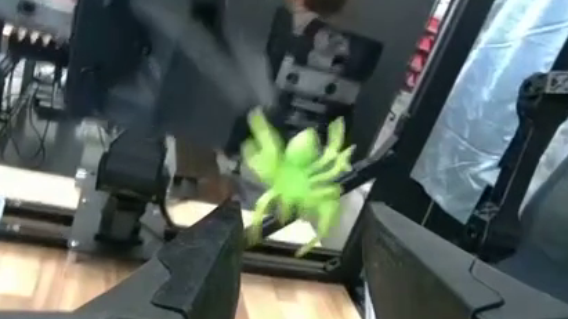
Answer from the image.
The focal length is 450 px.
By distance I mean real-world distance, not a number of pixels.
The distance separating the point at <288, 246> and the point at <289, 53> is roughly 588 mm.
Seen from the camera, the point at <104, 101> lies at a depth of 152 mm.
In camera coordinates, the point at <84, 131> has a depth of 2650 mm.
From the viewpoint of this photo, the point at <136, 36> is 149 mm away.
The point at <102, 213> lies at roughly 610 mm from the camera.
